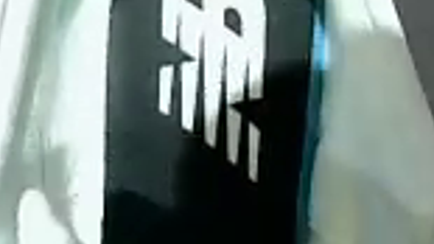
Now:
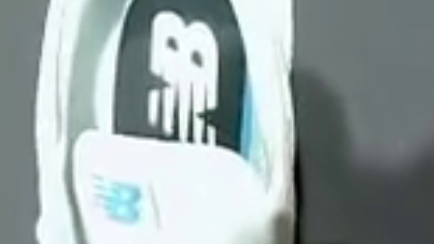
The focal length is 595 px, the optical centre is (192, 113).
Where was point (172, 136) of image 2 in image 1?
[193, 135]
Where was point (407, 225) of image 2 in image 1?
out of view
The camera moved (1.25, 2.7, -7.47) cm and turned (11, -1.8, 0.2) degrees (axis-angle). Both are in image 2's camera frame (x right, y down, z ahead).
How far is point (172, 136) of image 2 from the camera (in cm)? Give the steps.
Match in image 1: (193, 135)
Lens distortion: small
With the camera's turn undone = (193, 135) rotated by (-11, 1.8, -0.2) degrees = (212, 252)
Shift in y = 252 - 136 = 116 px
Pixels from centre = 252 - 113 = 139 px
Depth = (focal length × move down - pixels from centre × move ahead) / shift = (595 × 2.7 - 139 × (-7.47)) / 116 = (1606.5 - (-1038.33)) / 116 = 2644.83 / 116 = 22.8 cm
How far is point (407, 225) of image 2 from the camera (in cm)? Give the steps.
Match in image 1: out of view, so can't triangulate
Depth ≈ 25.1 cm
